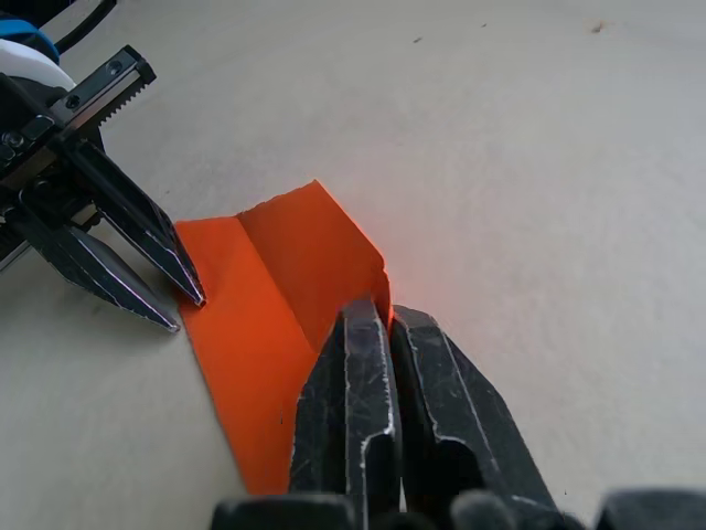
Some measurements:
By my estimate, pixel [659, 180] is 12 centimetres from the camera.
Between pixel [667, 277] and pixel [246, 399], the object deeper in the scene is pixel [246, 399].
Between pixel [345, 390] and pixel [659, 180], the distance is 11 centimetres.
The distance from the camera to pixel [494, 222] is 14 centimetres.
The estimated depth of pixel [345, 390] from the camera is 6 centimetres.
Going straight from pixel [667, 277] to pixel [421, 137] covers 10 centimetres.
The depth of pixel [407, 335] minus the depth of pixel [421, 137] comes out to -9 centimetres.
